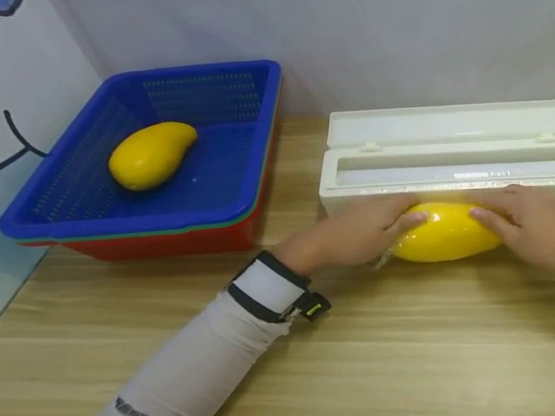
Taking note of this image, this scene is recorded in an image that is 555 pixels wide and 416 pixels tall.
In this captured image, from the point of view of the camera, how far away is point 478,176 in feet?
1.501

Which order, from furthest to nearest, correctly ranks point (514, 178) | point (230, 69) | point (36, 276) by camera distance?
1. point (230, 69)
2. point (36, 276)
3. point (514, 178)

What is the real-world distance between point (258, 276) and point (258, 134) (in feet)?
0.714

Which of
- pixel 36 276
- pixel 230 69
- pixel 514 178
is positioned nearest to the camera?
pixel 514 178

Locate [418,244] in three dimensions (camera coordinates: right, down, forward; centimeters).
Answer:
(14.5, 4.3, 42.2)

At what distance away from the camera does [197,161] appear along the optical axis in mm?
698

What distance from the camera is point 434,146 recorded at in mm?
506

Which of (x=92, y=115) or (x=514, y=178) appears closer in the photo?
(x=514, y=178)

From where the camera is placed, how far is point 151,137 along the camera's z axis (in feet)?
2.172

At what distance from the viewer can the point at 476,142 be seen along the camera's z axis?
491 mm

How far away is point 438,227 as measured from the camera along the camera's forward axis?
0.432 metres

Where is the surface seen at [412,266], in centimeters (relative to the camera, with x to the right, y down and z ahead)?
(15.5, 7.6, 46.7)

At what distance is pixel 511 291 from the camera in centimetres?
41.8

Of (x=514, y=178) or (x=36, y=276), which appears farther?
(x=36, y=276)

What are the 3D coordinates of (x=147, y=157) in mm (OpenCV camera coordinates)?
(-171, -76, 633)

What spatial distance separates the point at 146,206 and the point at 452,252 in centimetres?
42.1

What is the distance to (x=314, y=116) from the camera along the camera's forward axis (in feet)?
2.343

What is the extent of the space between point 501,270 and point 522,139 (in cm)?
18.8

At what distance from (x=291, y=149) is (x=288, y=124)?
7.3 centimetres

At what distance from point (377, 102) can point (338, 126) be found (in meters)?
0.164

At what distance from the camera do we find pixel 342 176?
52.4cm

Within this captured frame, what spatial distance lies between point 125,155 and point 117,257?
155mm
